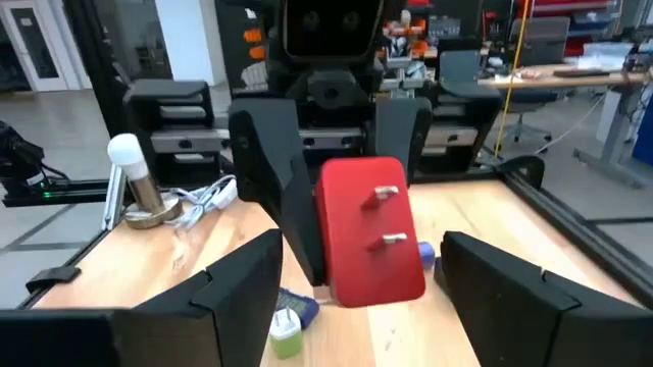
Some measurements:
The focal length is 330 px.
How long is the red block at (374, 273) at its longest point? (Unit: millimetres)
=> 45
